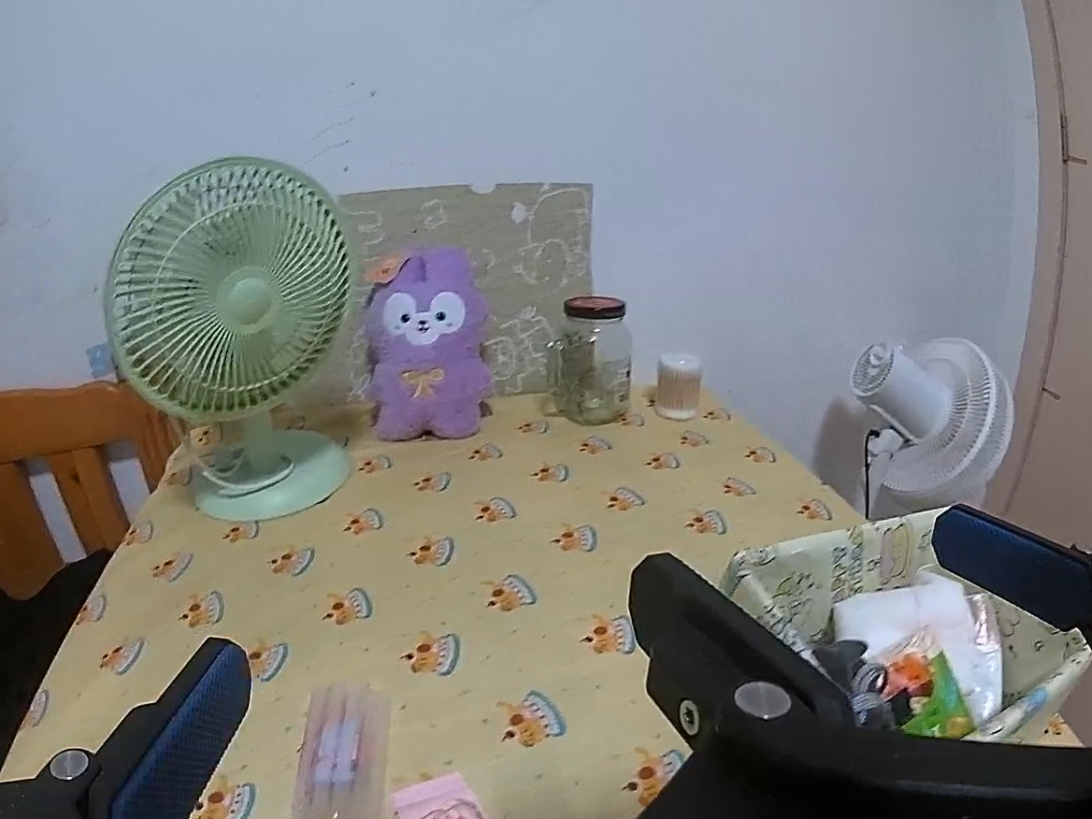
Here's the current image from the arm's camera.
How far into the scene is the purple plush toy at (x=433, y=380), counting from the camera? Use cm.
It's 61.2 cm away.
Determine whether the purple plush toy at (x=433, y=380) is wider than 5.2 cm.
Yes
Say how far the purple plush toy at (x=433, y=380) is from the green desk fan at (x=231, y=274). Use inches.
About 10.7 in, straight-line.
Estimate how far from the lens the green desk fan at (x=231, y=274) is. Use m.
Approximately 0.377 m.
